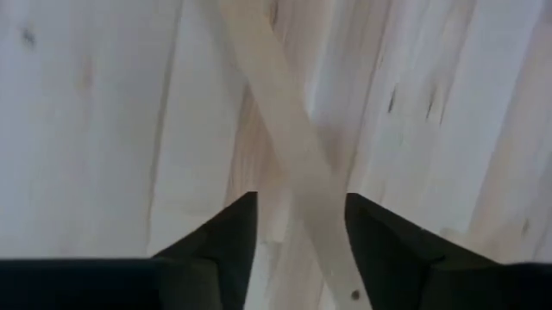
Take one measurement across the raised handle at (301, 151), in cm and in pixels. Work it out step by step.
Physical size ~ 3.0 cm
Edge pixels: (278, 161), (321, 144)
Size in the image = sqrt((321 - 278)**2 + (161 - 144)**2) = 46 px
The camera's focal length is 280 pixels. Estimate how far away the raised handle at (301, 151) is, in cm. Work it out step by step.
Depth = focal length * physical size / size in the image = 280 * 3.0 / 46 = 18.3 cm
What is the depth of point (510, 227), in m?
0.205
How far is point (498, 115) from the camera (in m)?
0.190
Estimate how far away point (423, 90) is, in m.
0.182
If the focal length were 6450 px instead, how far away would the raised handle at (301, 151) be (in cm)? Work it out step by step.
Depth = focal length * physical size / size in the image = 6450 * 3.0 / 46 = 420.7 cm
